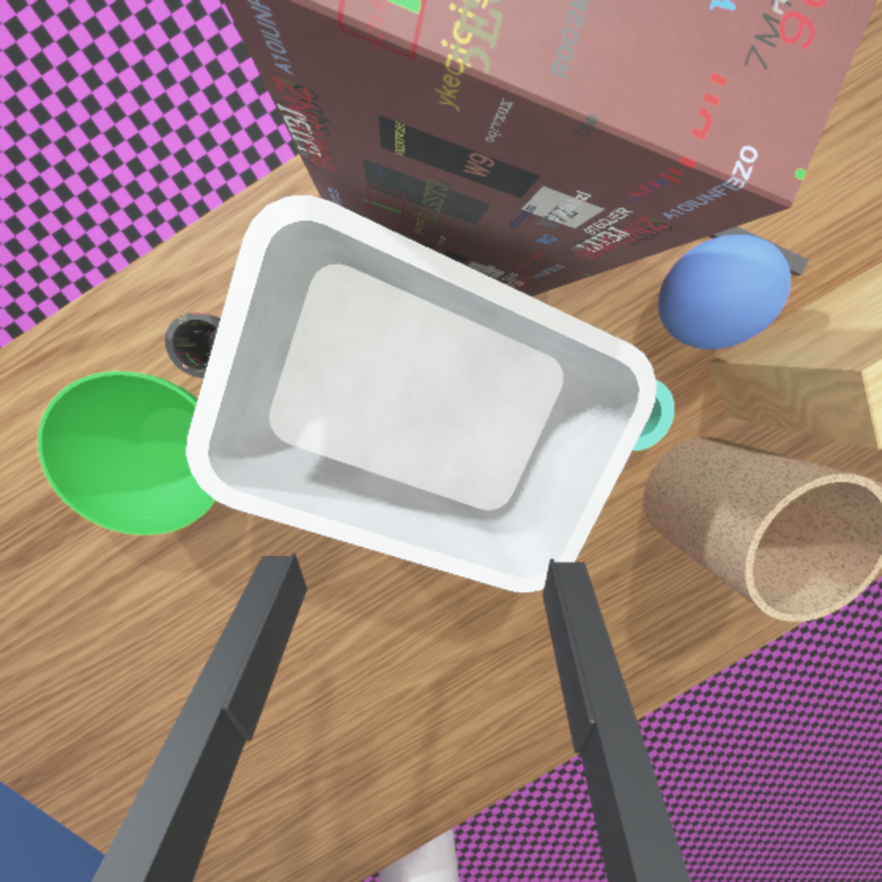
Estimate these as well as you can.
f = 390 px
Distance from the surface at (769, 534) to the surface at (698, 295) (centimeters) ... 19.0
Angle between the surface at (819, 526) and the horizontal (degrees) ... 89
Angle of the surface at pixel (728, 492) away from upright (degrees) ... 1
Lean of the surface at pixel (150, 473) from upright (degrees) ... 43
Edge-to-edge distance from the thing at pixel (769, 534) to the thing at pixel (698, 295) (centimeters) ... 7.0
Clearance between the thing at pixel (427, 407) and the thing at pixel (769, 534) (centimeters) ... 9.0
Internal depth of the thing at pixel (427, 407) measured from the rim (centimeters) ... 8.5
